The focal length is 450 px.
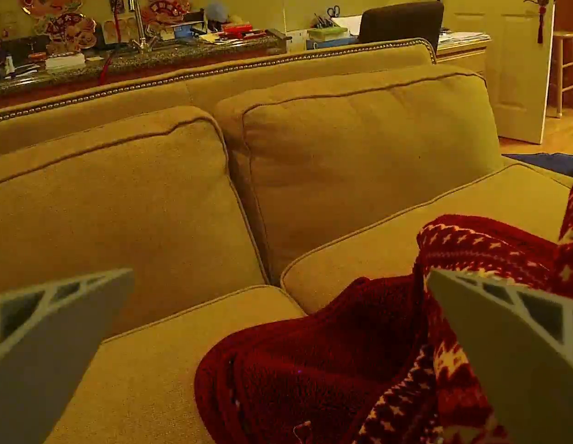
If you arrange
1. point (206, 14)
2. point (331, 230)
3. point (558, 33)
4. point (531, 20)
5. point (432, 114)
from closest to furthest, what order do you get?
point (331, 230), point (432, 114), point (206, 14), point (531, 20), point (558, 33)

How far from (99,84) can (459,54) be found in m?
1.832

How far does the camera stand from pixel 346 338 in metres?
0.523

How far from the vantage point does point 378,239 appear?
0.714 meters

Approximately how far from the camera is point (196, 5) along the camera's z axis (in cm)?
206.4

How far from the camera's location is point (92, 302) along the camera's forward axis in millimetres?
101

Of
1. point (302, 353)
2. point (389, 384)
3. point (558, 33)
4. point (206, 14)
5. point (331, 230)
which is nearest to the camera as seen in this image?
point (389, 384)

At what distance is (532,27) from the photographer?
7.920ft

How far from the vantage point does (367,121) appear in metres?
0.819

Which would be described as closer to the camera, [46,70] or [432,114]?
[432,114]

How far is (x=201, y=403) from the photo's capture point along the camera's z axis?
1.516 ft

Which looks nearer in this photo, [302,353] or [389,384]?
[389,384]

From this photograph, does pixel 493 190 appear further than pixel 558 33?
No

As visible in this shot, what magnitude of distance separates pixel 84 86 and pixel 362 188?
3.531 ft

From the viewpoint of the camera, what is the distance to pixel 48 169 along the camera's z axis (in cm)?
61.9

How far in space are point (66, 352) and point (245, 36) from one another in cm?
178.5

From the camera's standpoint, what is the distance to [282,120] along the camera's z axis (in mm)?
765

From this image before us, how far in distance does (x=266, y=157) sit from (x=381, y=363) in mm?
401

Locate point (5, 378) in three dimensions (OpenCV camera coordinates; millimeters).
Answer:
(-51, 30, 78)

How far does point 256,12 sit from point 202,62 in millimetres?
844

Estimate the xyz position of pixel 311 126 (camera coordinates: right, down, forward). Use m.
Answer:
(0.047, -0.164, 0.778)

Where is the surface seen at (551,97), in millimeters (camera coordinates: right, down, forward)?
(1956, -874, 3072)

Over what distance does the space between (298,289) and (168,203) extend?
23.1 cm
